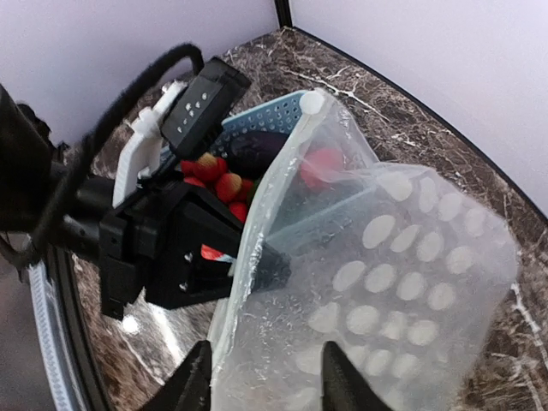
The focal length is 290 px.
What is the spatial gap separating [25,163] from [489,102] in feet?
1.843

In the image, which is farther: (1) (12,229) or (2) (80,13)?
(2) (80,13)

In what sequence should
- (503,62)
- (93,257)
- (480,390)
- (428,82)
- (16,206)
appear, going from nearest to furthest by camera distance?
(16,206) → (93,257) → (480,390) → (503,62) → (428,82)

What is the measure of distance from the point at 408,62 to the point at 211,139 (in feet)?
1.664

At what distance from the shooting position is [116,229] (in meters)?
0.121

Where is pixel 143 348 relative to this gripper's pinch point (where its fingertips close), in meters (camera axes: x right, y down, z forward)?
(-0.174, 0.150, 0.264)

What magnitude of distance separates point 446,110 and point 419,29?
15.8 cm

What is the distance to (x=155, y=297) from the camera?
0.524ft

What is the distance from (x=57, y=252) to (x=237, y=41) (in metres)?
0.700

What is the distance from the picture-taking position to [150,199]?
14.6cm

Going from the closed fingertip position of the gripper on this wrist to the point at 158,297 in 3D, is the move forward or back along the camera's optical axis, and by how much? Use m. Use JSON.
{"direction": "forward", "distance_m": 0.067}

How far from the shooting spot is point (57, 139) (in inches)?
24.95

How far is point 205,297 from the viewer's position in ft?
0.552

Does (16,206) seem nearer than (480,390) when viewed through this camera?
Yes

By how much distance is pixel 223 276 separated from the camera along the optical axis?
0.605ft

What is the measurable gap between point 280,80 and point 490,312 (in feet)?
1.861

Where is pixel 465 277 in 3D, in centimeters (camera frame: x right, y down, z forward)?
(25.0, 9.0, 30.2)

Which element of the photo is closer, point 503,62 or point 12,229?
point 12,229

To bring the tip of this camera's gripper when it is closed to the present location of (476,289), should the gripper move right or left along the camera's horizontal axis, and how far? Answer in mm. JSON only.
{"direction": "right", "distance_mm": 270}

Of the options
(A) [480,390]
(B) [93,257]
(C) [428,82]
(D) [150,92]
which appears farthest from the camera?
(D) [150,92]

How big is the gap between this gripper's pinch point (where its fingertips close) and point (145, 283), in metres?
0.087

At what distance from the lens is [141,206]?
0.138 meters

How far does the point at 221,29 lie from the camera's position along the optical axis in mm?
688

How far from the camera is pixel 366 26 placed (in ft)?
1.679

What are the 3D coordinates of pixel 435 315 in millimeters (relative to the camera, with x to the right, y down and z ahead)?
(198, 127, 287)

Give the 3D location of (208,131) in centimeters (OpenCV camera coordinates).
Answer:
(-2.9, -3.7, 14.2)

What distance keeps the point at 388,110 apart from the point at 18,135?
1.761 feet
